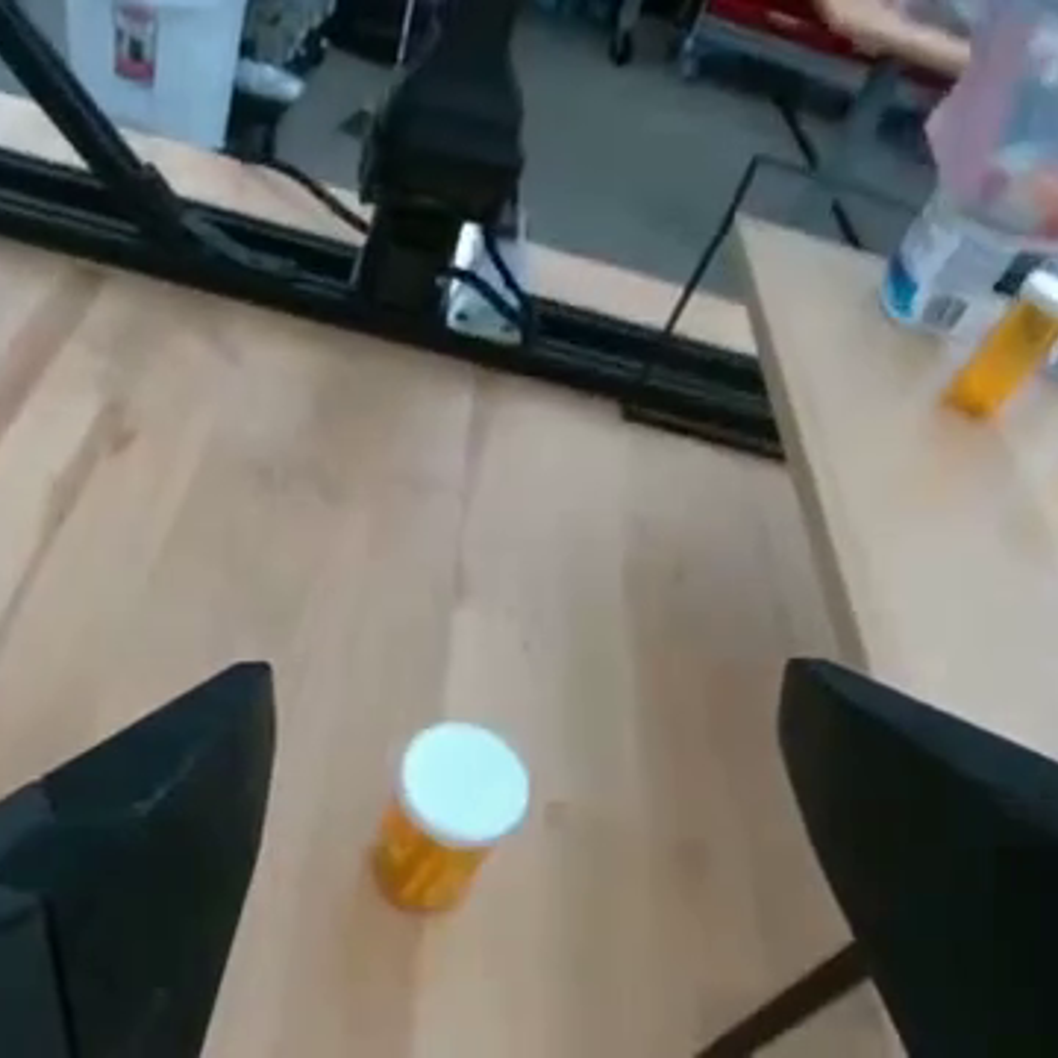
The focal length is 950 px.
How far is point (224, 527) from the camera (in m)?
0.463
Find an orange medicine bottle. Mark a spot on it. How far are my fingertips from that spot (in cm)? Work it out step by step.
Where the fingertips would meet: pixel (524, 696), depth: about 10.9 cm
Orange medicine bottle: pixel (459, 809), depth: about 31.3 cm
Ahead = object depth - fingertip depth = 31.3 - 10.9 = 20.4 cm
Right of the fingertips: about -0.1 cm
Down from the fingertips: about 7.2 cm
Total distance = sqrt(ahead^2 + right^2 + down^2) = sqrt(20.4^2 + (-0.1)^2 + 7.2^2) = 21.6 cm
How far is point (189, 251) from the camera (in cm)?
57.9
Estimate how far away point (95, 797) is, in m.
0.071
